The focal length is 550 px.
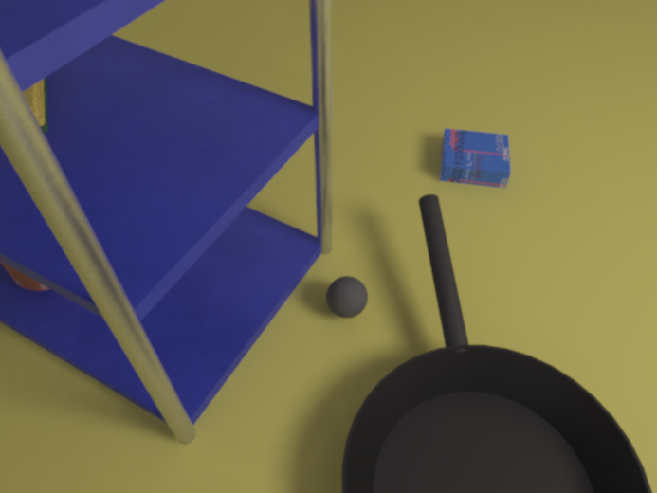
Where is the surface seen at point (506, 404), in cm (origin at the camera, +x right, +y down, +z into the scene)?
(16.5, 14.6, 50.9)

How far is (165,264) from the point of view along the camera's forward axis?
14.89 inches

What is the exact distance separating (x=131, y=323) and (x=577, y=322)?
0.442m

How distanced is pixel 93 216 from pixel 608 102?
730 millimetres

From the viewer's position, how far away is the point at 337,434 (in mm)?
497

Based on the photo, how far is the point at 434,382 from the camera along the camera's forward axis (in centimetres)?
50.9

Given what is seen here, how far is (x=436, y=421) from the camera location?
49.9cm

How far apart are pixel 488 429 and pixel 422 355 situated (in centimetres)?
9.0

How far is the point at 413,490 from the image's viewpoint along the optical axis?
46.1 cm

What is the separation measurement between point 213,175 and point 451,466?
1.035 ft

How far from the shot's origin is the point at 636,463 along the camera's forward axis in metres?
0.434

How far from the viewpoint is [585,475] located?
467 millimetres

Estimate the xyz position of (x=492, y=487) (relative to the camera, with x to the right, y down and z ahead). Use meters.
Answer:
(0.138, 0.203, 0.462)

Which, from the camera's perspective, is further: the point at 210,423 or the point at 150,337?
the point at 150,337

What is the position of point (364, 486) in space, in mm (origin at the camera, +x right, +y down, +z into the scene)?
(29, 197, 451)

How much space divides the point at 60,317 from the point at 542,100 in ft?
2.280

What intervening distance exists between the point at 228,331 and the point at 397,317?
0.172 m

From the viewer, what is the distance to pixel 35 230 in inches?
15.70

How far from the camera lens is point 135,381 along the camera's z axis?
516mm
